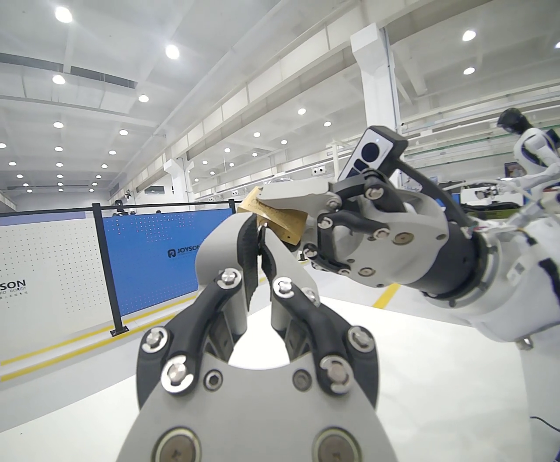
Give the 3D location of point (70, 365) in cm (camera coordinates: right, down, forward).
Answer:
(-137.7, 93.2, 136.0)

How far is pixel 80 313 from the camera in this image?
1.647 metres

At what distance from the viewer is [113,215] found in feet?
6.031

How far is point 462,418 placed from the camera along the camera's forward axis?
0.258 metres

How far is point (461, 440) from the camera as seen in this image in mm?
229

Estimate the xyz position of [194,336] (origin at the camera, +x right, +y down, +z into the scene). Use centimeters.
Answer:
(-2.4, 3.5, 7.0)

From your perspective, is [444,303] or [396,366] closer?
[444,303]

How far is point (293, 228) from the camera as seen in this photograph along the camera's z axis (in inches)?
5.55

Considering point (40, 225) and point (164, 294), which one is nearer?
point (40, 225)

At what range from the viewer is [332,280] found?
258.0 cm

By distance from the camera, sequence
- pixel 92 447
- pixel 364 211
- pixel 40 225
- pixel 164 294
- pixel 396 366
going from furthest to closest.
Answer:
pixel 164 294 > pixel 40 225 > pixel 396 366 > pixel 92 447 > pixel 364 211

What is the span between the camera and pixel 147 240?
203.1cm

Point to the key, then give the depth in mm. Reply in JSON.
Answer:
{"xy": [264, 231], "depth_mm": 133}

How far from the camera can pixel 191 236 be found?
7.751 ft

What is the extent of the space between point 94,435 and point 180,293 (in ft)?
6.887

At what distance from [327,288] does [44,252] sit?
8.570 feet

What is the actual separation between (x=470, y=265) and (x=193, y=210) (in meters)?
2.465

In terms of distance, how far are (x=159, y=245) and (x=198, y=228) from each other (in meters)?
0.469
